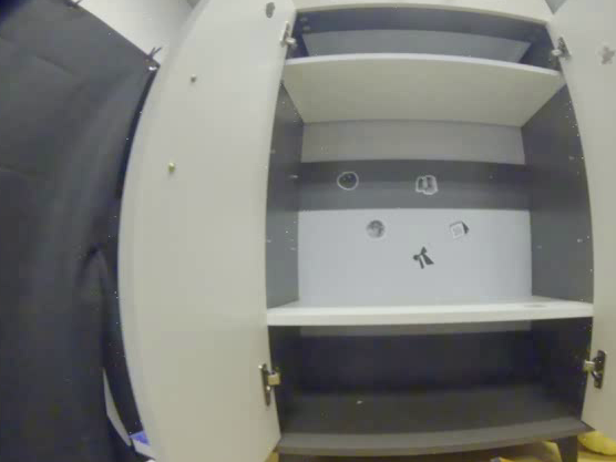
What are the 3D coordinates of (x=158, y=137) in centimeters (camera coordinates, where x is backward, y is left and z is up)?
(-26.2, 12.3, 8.8)

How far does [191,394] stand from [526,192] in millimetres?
759

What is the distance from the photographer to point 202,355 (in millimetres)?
298

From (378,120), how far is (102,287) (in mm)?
970

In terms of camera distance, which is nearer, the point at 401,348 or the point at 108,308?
the point at 401,348

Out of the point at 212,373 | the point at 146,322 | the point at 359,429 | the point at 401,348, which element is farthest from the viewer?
the point at 401,348

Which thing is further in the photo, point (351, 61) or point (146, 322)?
point (351, 61)

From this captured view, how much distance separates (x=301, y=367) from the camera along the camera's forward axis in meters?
0.636

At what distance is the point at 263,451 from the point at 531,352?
0.540 meters

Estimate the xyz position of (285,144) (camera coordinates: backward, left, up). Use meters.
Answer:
(-0.647, 0.048, 0.183)

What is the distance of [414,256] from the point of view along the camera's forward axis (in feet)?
2.307

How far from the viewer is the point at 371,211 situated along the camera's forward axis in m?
0.730

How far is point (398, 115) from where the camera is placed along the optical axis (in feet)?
2.374

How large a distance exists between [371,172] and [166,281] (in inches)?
22.25

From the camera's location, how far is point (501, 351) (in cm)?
57.8

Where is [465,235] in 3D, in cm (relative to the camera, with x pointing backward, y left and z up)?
(-69.2, -32.8, -0.3)

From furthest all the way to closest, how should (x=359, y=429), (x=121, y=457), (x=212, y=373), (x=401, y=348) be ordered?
(x=121, y=457) > (x=401, y=348) > (x=359, y=429) > (x=212, y=373)

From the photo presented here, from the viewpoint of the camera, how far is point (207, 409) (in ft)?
0.924

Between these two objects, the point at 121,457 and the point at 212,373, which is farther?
the point at 121,457

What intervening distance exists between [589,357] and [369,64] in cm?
63.1

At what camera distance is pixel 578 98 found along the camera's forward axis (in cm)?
41.4

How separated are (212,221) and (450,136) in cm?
59.6

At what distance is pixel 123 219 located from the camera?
239mm
